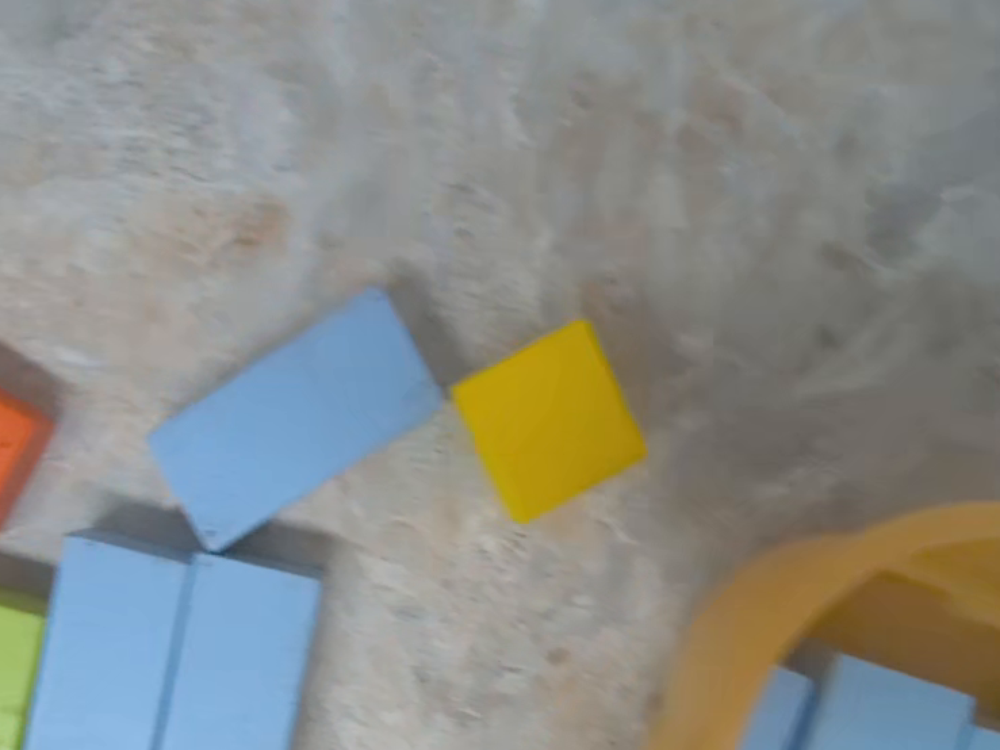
Q: In terms of width, is the narrow blue brick at pixel (x=334, y=394) larger than 5.7 cm? True or false?
A: False.
Q: Would moving the narrow blue brick at pixel (x=334, y=394) left or right bring it to the horizontal centre of the image?
A: right
